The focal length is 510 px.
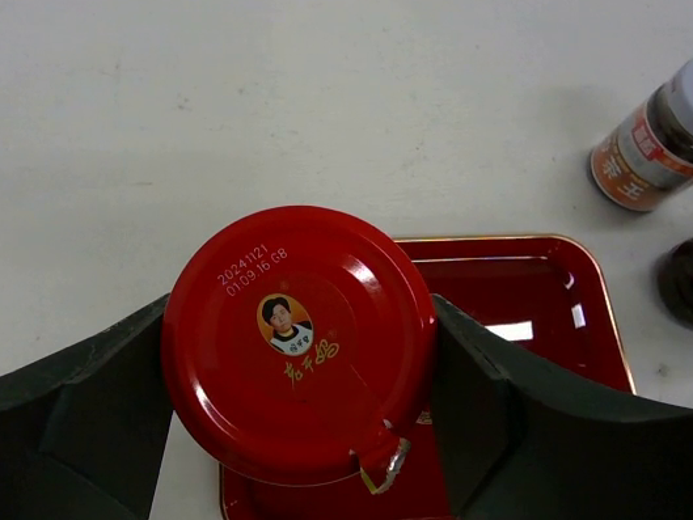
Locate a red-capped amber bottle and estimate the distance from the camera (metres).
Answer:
[299, 341], 0.115 metres

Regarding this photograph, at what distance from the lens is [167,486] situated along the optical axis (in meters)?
0.27

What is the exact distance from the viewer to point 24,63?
1.150ft

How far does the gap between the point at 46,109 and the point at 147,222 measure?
0.379ft

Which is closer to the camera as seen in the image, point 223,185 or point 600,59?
point 223,185

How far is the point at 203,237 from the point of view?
1.062 ft

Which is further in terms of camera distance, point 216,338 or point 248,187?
point 248,187

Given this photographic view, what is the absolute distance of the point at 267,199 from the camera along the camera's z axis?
340 millimetres

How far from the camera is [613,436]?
55 millimetres

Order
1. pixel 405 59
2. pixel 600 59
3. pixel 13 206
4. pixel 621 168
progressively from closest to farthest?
pixel 13 206, pixel 621 168, pixel 405 59, pixel 600 59

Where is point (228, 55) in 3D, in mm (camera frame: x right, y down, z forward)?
(-89, -154, 376)

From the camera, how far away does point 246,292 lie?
4.63 inches

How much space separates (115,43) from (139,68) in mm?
30

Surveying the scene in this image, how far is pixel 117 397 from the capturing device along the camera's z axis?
0.10 metres

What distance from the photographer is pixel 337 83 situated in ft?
1.25

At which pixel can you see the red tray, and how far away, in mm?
[537,308], 336 mm

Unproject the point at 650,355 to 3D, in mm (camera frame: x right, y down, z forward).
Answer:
(196, 62, 339)

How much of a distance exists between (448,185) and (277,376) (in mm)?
276

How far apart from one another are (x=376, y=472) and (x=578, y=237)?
0.999 feet
